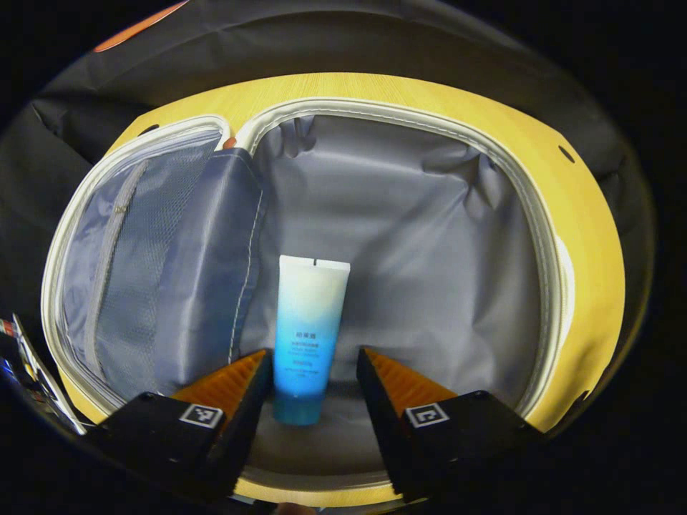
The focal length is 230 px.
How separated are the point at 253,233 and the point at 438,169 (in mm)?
156

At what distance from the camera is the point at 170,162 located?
128mm

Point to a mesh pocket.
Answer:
[138, 257]

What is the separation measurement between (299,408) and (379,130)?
0.216 m

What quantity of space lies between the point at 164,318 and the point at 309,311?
0.070 m

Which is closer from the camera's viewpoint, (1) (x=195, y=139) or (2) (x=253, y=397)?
(2) (x=253, y=397)

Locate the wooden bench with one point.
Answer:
(586, 214)

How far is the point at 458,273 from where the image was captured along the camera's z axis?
149 mm

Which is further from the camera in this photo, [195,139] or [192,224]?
[195,139]

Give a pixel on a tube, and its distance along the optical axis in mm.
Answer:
(306, 335), 106 mm

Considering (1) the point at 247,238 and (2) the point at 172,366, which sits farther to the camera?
(1) the point at 247,238

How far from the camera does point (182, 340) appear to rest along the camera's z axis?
0.239ft

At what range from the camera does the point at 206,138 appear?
0.430 ft

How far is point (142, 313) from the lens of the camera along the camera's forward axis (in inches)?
3.72

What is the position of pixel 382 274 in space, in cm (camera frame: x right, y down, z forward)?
(2.6, 1.2, 14.7)

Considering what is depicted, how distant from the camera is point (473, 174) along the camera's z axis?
154 mm

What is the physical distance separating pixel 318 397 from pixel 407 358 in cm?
6.2

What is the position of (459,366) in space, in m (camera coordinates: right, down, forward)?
(0.083, 0.085, 0.127)

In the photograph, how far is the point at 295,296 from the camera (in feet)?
0.348

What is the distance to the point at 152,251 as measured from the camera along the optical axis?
10.8cm

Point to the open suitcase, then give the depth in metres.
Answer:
(406, 125), 0.135 metres
